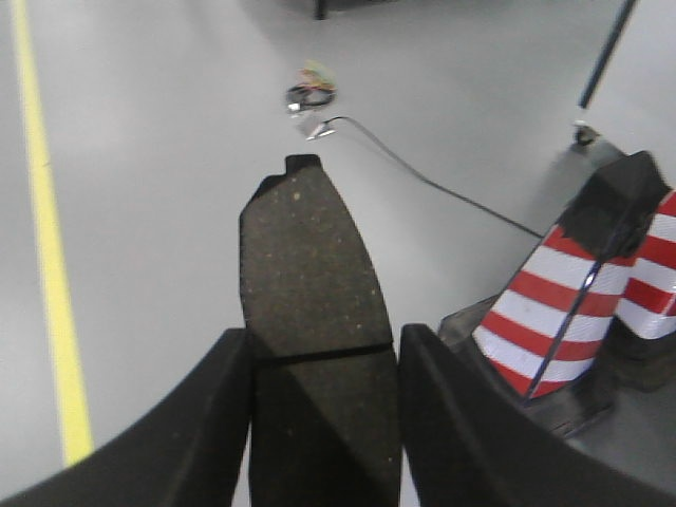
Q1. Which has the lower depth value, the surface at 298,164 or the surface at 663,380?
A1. The surface at 298,164

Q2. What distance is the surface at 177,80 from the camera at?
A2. 209cm

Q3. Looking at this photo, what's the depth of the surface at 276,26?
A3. 243cm

